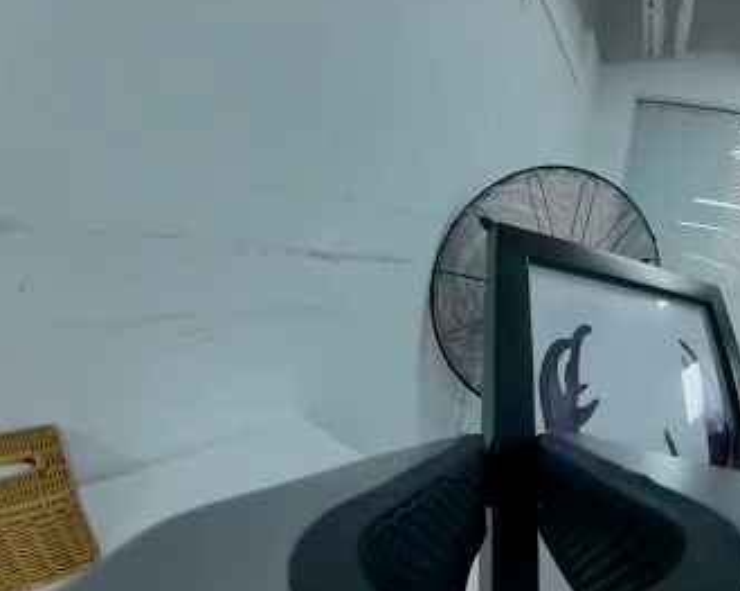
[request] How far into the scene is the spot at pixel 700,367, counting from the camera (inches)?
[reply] 4.3 in
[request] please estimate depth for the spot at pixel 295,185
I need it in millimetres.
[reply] 549 mm
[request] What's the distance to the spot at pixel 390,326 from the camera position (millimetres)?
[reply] 803 mm
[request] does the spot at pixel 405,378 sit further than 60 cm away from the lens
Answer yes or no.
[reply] Yes
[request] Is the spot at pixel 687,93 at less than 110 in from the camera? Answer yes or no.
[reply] Yes
